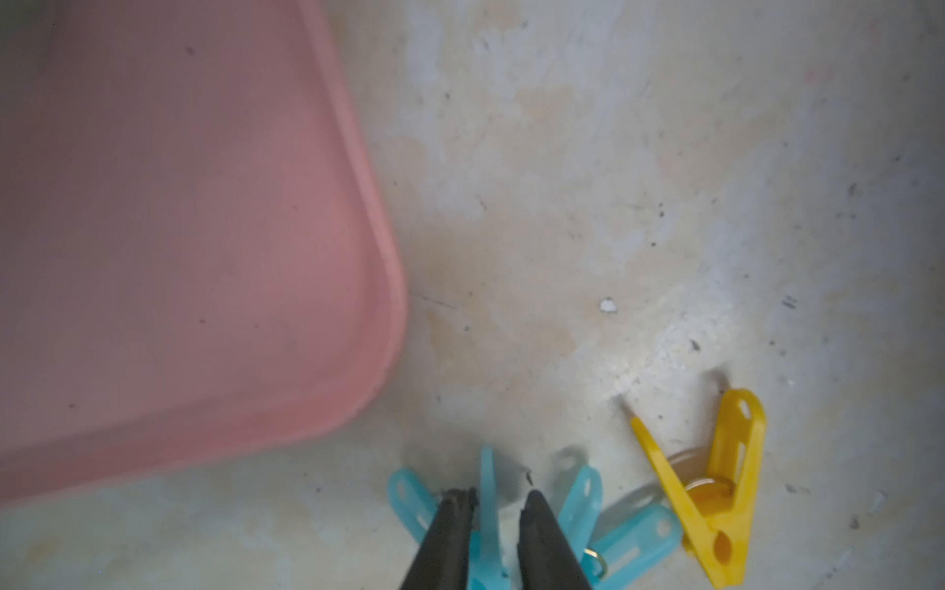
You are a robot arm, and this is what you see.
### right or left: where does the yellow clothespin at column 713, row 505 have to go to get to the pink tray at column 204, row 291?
Left

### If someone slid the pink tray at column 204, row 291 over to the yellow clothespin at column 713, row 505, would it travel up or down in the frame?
Down

